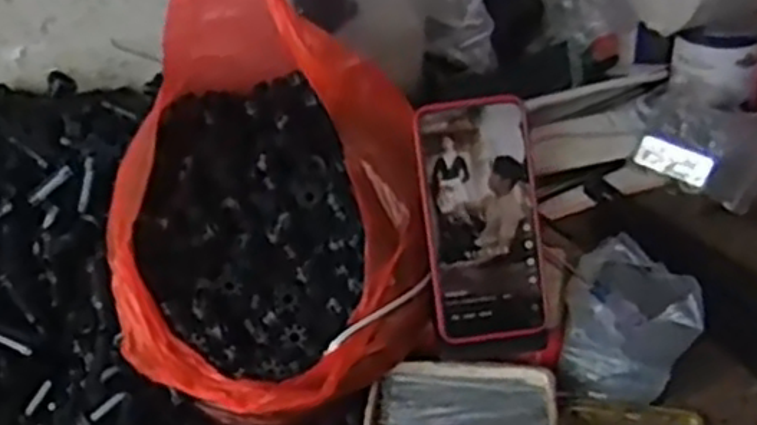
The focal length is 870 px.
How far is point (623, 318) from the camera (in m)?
0.61
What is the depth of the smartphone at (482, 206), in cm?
59.7
